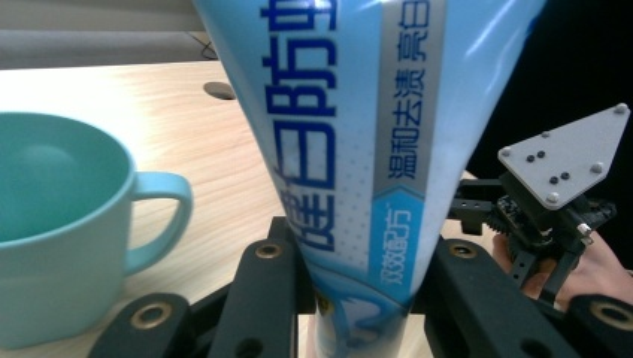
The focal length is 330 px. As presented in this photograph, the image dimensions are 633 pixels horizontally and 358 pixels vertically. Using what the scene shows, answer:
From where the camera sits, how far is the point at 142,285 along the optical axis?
21.8 cm

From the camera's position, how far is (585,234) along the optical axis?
8.08 inches

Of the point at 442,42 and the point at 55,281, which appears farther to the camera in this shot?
the point at 55,281

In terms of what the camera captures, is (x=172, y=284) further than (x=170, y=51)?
No

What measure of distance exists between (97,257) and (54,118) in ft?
0.265

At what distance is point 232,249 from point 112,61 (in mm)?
1685

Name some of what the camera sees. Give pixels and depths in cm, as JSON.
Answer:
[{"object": "tube", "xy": [351, 127], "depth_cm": 5.1}]

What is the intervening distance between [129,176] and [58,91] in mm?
268

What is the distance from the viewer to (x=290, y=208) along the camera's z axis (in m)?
0.062

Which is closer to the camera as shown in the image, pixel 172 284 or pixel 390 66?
pixel 390 66

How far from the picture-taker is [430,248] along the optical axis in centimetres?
6.6

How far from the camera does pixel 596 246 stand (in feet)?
0.776

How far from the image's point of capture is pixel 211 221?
27.6cm

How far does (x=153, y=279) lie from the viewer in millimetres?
223

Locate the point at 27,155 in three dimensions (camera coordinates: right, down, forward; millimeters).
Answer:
(-155, -13, 172)

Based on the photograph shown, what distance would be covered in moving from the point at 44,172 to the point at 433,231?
0.212 metres

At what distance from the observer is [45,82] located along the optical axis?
0.336 metres

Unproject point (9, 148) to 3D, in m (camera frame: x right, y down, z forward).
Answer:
(-0.158, -0.016, 0.165)
